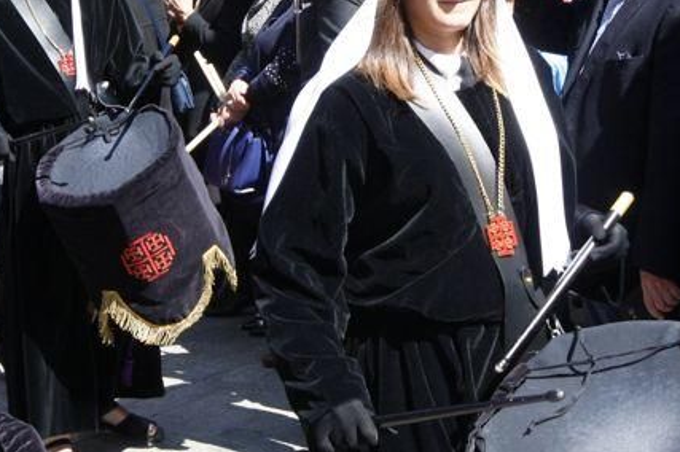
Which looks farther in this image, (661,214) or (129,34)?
(129,34)

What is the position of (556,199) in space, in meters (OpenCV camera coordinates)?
(0.47, -0.06, 3.61)

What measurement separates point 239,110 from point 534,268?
137 inches

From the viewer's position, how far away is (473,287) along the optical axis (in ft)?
11.3

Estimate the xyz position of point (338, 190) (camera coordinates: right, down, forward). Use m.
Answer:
(0.00, -0.07, 3.42)

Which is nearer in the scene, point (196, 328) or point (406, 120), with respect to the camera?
point (406, 120)

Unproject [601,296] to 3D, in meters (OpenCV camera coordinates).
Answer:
(0.71, 0.19, 4.55)

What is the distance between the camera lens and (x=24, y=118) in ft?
21.9

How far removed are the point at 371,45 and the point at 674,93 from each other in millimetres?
1469

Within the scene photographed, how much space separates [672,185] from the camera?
4.67m

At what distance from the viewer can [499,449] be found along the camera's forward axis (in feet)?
10.1

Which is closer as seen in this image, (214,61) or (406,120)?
(406,120)

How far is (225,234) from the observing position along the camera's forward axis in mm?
6131

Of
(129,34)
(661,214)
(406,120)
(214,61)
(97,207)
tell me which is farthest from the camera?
(214,61)

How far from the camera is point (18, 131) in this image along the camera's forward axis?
671cm

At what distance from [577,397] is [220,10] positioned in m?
5.91

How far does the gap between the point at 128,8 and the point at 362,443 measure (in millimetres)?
4162

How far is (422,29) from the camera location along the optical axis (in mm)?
3580

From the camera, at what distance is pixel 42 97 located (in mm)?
6686

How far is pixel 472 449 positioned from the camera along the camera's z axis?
3087mm

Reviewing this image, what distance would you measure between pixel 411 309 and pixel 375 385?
186 mm

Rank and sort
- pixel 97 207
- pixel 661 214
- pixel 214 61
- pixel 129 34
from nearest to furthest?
pixel 661 214 < pixel 97 207 < pixel 129 34 < pixel 214 61

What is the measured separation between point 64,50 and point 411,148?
139 inches
